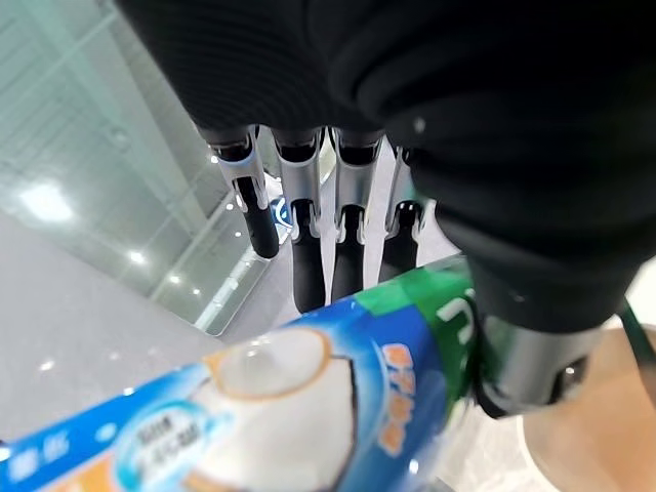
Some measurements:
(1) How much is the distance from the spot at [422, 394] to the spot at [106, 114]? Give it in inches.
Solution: About 28 in apart.
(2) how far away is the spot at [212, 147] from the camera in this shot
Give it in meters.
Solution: I'd say 0.13 m.
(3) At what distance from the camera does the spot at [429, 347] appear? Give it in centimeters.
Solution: Around 7 cm.
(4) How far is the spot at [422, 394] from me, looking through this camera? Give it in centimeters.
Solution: The spot at [422, 394] sits about 7 cm away.
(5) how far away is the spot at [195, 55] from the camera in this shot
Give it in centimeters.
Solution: About 7 cm.
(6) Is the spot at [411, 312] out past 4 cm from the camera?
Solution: Yes
